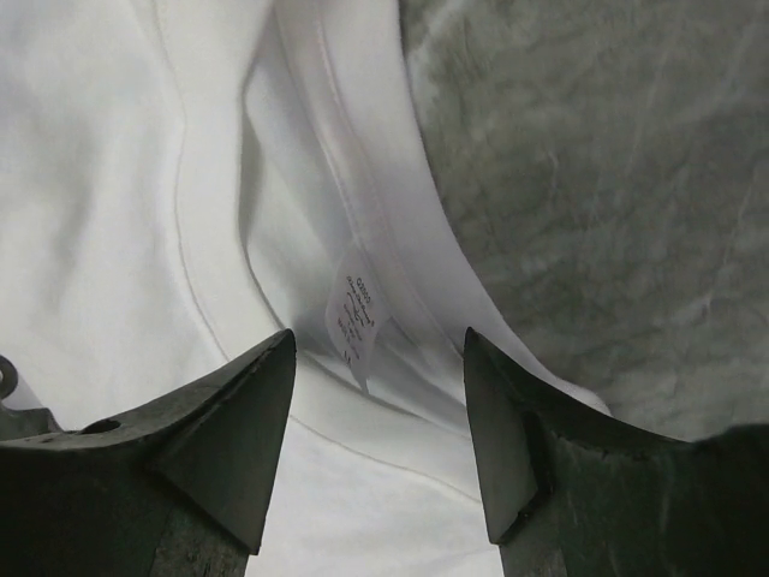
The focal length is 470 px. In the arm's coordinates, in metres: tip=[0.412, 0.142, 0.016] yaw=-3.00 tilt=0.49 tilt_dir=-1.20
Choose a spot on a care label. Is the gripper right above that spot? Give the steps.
Care label: pixel (356, 311)
Going straight down, the gripper lands at: (378, 341)
Error right in the picture ≈ -0.007 m
Error up in the picture ≈ 0.010 m
Picture right, in the arm's axes = (cos(yaw), sin(yaw)) = (cos(-3.00), sin(-3.00)) = (-0.990, -0.141)
Picture up, in the arm's axes = (-sin(yaw), cos(yaw)) = (0.141, -0.990)
Move = error right · picture right + error up · picture up = -0.007 · (-0.990, -0.141) + 0.010 · (0.141, -0.990) = (0.008, -0.009) m
New position = tip + move = (0.412, 0.142) + (0.008, -0.009) = (0.420, 0.133) m
Length of the move = √(0.008² + (-0.009)²) = 0.012 m
Lined up (within 0.02 m)? 0.012 < 0.02, so yes
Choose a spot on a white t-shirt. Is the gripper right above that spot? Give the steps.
White t-shirt: pixel (209, 155)
Going straight down, the gripper lands at: (378, 341)
Error right in the picture ≈ -0.047 m
Error up in the picture ≈ 0.057 m
Picture right, in the arm's axes = (cos(yaw), sin(yaw)) = (cos(-3.00), sin(-3.00)) = (-0.990, -0.141)
Picture up, in the arm's axes = (-sin(yaw), cos(yaw)) = (0.141, -0.990)
Move = error right · picture right + error up · picture up = -0.047 · (-0.990, -0.141) + 0.057 · (0.141, -0.990) = (0.055, -0.050) m
New position = tip + move = (0.412, 0.142) + (0.055, -0.050) = (0.467, 0.092) m
Length of the move = √(0.055² + (-0.050)²) = 0.074 m
Lined up (within 0.02 m)? 0.074 ≥ 0.02, so no
